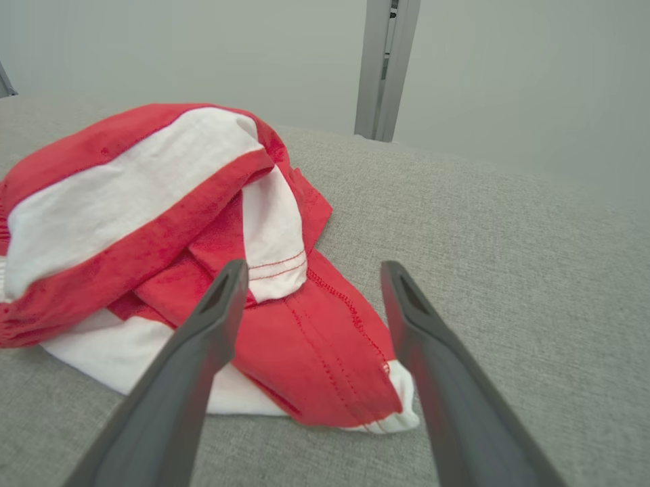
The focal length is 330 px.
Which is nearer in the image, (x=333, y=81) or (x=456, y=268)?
(x=456, y=268)

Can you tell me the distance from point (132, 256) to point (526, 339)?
19.0 centimetres

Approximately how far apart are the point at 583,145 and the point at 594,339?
19.80 inches

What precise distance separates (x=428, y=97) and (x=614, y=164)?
30.9 centimetres

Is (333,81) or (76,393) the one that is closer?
(76,393)

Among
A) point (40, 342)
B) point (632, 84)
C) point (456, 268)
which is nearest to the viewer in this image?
point (40, 342)

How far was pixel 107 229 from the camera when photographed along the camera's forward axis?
0.462 ft

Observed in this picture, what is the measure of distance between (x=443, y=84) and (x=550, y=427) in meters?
0.54

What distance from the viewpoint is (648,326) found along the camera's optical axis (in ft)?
0.60

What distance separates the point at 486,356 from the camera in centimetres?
16.0

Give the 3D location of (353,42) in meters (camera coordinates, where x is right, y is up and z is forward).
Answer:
(0.048, 0.330, 0.550)

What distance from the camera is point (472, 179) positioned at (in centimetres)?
29.3

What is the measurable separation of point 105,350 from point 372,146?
0.941 feet

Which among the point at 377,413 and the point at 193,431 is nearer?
the point at 193,431

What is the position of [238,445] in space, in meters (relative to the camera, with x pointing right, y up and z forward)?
(-0.033, -0.078, 0.127)

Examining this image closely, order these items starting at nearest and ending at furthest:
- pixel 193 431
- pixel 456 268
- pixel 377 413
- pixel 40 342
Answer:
pixel 193 431 < pixel 377 413 < pixel 40 342 < pixel 456 268

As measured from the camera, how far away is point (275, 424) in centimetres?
13.3

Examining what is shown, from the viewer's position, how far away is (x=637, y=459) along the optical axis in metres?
0.13

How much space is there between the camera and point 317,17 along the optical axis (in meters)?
0.54

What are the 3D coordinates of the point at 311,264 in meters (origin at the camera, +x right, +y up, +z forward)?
(-0.007, -0.012, 0.188)

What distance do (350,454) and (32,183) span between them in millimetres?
170

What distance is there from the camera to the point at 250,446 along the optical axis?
0.13m

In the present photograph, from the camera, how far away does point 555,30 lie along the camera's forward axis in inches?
18.35
